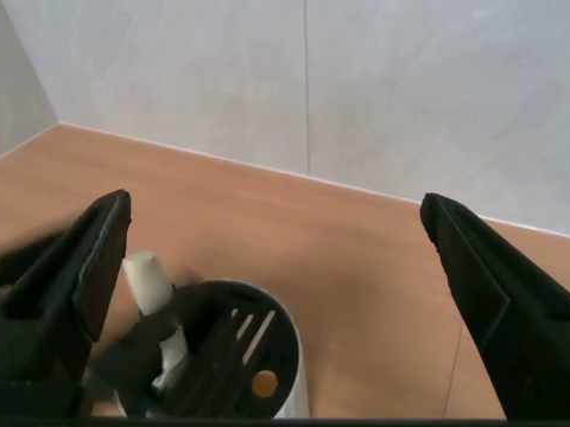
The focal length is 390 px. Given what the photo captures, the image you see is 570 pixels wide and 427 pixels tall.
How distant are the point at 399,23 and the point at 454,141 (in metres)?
0.191

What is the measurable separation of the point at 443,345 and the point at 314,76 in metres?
0.441

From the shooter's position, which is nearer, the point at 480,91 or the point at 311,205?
the point at 480,91

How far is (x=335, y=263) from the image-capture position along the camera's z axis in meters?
0.645

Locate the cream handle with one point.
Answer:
(147, 285)

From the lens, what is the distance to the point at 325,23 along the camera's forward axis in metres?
0.576

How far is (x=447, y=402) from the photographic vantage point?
0.469m

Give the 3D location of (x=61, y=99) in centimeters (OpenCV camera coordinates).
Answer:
(-61.1, -31.3, 100.0)

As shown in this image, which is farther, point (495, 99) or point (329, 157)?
point (329, 157)

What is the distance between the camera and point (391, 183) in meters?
0.692

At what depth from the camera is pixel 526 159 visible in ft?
1.884

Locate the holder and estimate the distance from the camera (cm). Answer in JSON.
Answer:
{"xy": [280, 338], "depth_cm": 31.6}

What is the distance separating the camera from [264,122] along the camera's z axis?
73.6 centimetres

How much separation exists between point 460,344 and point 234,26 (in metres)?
0.590

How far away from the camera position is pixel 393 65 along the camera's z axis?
1.878 ft

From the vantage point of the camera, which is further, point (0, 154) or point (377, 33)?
point (0, 154)

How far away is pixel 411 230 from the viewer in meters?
0.676

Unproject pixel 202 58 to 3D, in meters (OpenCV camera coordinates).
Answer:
(-0.155, -0.290, 0.710)

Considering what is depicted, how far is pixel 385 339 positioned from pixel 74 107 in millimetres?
959
